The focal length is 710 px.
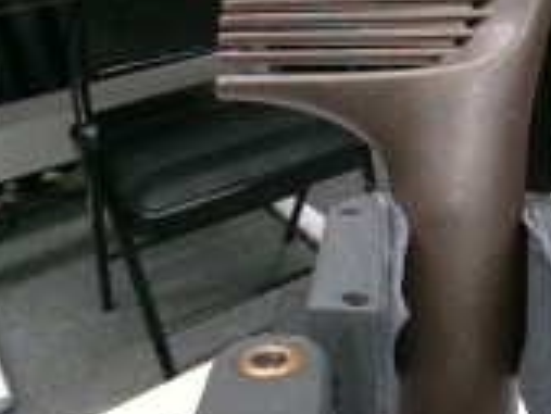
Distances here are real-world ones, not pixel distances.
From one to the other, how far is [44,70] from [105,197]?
0.799 m

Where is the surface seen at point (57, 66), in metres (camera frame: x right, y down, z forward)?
(-0.489, -0.319, 1.776)

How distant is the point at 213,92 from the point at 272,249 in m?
0.436

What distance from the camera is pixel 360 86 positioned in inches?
3.94

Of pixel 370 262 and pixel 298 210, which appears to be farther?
pixel 298 210

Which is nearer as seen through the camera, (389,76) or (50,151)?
(389,76)

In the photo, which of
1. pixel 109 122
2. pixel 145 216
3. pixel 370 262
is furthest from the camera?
pixel 109 122

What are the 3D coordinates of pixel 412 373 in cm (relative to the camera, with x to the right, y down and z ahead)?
(2.0, 2.4, 9.9)

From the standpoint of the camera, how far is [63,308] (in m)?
1.579

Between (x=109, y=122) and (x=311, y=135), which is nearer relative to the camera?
(x=311, y=135)

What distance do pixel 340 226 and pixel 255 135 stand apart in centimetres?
108.0

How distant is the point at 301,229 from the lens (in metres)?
1.682

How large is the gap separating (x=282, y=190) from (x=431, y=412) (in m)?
0.996

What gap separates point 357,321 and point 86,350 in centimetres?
144.3

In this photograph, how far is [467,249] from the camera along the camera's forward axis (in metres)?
0.096

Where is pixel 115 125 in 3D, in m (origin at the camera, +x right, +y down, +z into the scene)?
(-0.254, -0.132, 1.248)

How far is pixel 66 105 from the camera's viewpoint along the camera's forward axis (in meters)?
1.544

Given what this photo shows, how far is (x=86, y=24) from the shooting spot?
88.6cm

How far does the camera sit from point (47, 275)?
1.695 meters

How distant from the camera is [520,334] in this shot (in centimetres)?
9.8

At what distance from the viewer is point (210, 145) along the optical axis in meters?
1.154

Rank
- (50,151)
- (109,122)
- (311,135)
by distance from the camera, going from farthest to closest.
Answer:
(50,151)
(109,122)
(311,135)

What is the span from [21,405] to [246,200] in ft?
1.980
